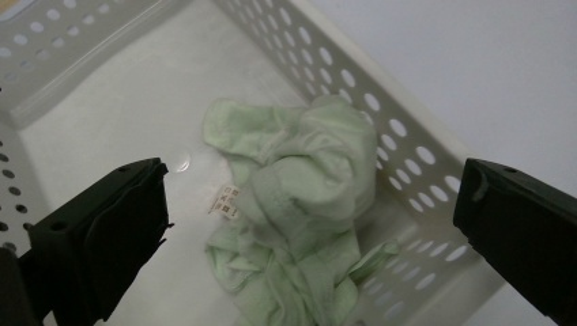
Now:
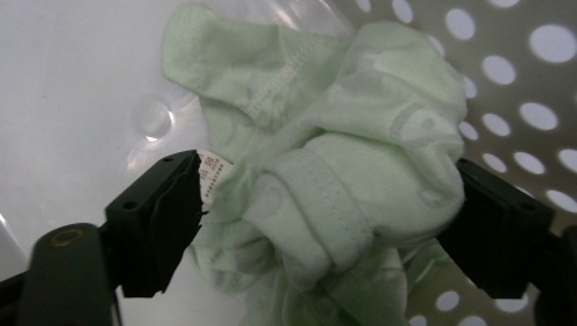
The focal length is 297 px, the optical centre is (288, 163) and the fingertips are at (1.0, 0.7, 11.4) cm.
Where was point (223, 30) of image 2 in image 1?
[241, 111]
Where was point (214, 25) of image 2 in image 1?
[235, 108]
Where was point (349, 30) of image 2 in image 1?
[307, 104]
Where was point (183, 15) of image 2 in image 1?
[216, 105]
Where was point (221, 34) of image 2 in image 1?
[239, 113]
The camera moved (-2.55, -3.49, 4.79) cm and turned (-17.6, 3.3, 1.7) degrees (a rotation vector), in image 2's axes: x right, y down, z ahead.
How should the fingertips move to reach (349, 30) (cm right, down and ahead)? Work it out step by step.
In image 1: (307, 104)
Lens distortion: small
Corrected for the turn = (307, 104) rotated by (17.6, -3.3, -1.7) degrees = (288, -1)
Disparity in x = 288 - 349 = -61 px
Pixels from centre = 288 - 288 = 0 px
Depth = (focal length * move right - pixels from centre * move ahead) / disparity = (297 * (-2.55) - 0 * 4.79) / (-61) = (-757.35 - 0) / (-61) = -757.35 / (-61) = 12.4 cm
Right of the camera = (x - centre x) * depth / focal length = (349 - 288) * 12.4 / 297 = 2.5 cm
Down from the camera = (y - centre y) * depth / focal length = (30 - 163) * 12.4 / 297 = -5.6 cm
Offset = (right, down, depth) - fingertips = (2.5, -5.6, 12.4) - (1.0, 0.7, 11.4) = (1.5, -6.3, 1.0) cm
Between the fingers? no
